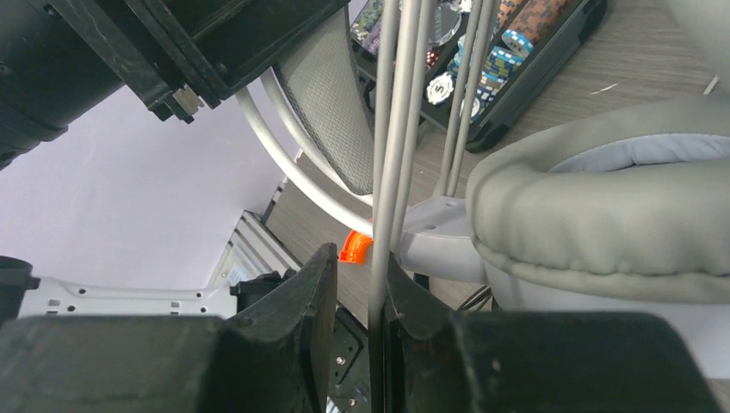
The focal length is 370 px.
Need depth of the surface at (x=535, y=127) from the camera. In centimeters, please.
41.6 cm.
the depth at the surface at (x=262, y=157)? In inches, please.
29.5 in.
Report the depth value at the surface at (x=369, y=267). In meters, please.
0.522 m.
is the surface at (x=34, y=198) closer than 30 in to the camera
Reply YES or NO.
YES.
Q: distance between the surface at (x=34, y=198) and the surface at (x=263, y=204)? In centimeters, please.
37.3 cm.
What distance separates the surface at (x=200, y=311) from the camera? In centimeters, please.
41.1 cm.
